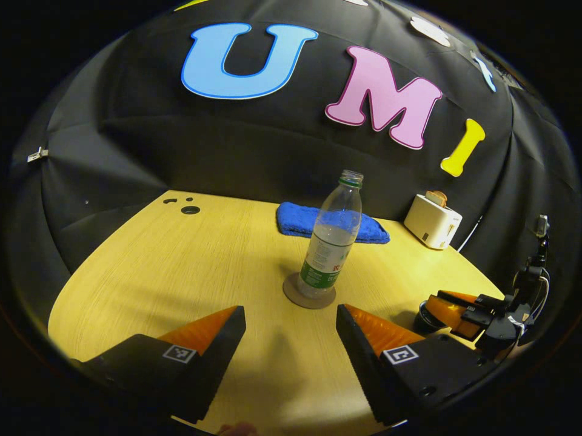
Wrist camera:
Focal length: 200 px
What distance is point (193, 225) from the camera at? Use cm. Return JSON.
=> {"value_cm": 41.5}
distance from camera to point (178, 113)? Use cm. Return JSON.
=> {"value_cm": 39.5}
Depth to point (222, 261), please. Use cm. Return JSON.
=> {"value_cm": 33.4}
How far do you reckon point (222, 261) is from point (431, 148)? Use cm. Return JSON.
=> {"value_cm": 74.6}
